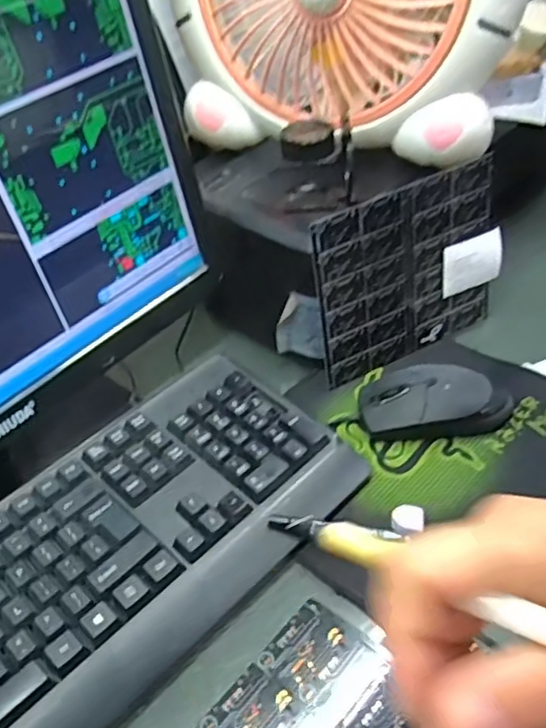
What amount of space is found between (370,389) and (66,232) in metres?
0.250

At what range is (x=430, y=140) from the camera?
497 millimetres

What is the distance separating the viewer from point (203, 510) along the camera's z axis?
40.2 cm

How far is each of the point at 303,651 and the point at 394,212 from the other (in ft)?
1.057

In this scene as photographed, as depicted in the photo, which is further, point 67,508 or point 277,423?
point 277,423

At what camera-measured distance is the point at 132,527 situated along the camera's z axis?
15.49 inches

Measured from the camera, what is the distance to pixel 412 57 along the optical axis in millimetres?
476

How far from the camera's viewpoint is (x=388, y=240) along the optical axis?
0.488 m

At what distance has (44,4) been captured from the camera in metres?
0.372

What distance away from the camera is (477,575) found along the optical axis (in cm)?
17.8

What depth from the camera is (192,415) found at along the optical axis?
0.458 meters

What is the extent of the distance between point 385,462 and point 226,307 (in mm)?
225

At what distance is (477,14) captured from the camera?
44.9cm

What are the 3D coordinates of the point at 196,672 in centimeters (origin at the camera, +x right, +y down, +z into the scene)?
(-4.5, 18.1, 34.9)

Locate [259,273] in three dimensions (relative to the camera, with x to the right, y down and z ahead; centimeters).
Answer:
(-1.2, -7.2, 53.1)

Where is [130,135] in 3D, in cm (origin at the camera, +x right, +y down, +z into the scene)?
(-9.6, -15.0, 43.6)

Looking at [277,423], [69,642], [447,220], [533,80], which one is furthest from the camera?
[533,80]

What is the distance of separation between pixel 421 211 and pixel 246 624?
323mm

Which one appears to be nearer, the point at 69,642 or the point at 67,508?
the point at 69,642

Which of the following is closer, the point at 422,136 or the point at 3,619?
the point at 3,619

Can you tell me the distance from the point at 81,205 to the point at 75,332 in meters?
0.084

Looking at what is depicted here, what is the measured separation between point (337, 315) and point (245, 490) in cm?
15.7

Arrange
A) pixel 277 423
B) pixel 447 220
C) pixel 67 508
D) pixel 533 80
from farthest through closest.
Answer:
pixel 533 80 → pixel 447 220 → pixel 277 423 → pixel 67 508
